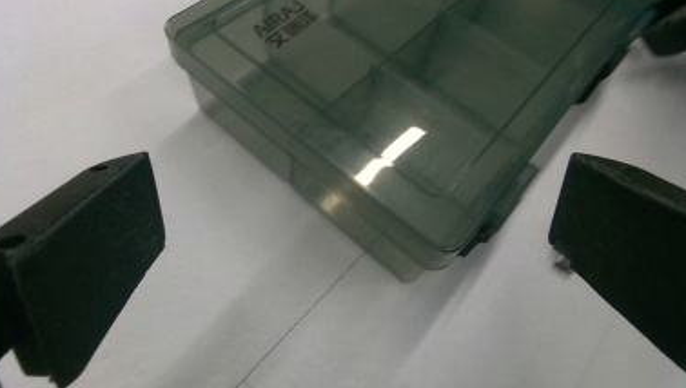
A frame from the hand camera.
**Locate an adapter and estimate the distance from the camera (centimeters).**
not in this picture

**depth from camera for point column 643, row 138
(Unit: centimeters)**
21.2

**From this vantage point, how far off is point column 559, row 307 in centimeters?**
16.2

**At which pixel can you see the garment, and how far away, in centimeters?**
not in frame

